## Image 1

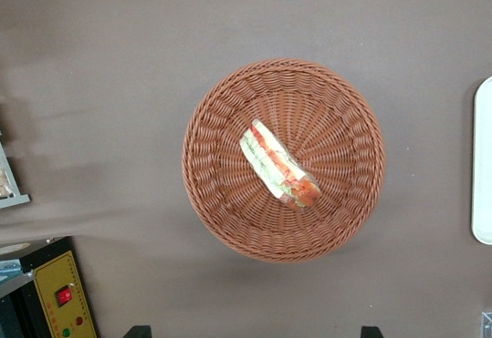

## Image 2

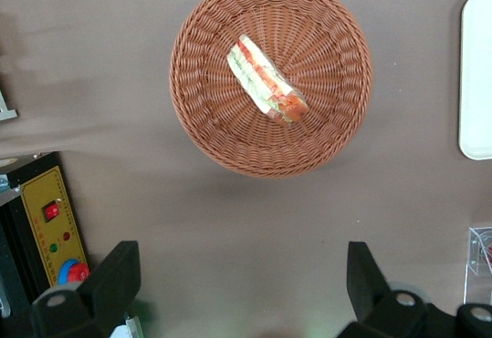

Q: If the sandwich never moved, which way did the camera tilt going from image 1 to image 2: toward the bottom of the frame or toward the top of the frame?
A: toward the bottom of the frame
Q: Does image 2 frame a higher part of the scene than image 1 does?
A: no
